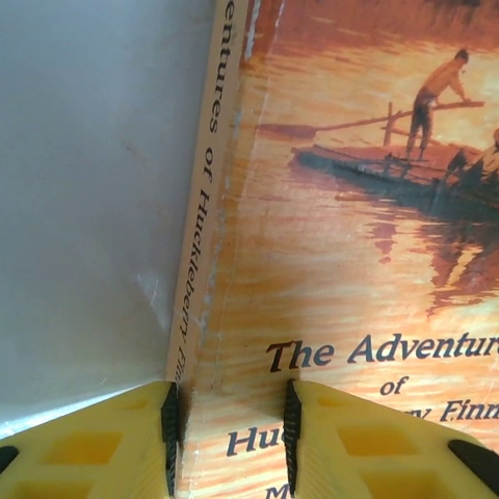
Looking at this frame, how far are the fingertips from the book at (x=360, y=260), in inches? I'd put it at 1.7 in.
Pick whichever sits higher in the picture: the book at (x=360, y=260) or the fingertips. In the picture, the book at (x=360, y=260) appears higher than the fingertips.
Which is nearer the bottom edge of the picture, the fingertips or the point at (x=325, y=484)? The point at (x=325, y=484) is nearer the bottom of the picture than the fingertips.
